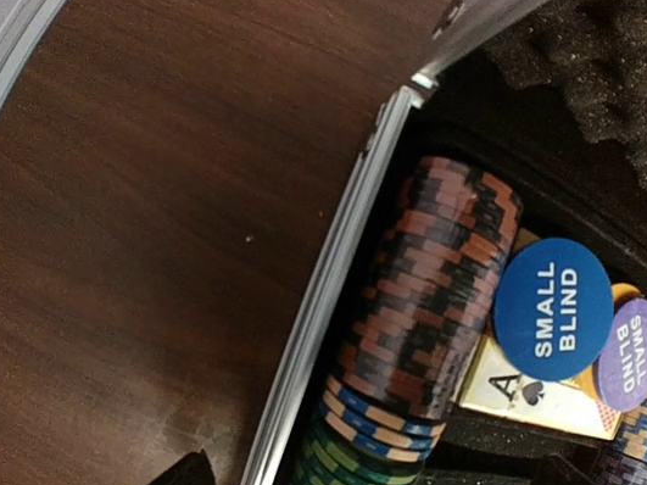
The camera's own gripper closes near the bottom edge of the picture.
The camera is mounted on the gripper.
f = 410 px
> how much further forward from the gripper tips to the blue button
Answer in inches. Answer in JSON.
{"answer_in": 1.9}
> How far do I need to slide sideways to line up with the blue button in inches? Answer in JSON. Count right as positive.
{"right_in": 2.3}
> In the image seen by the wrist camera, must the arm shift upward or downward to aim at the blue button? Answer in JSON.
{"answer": "up"}
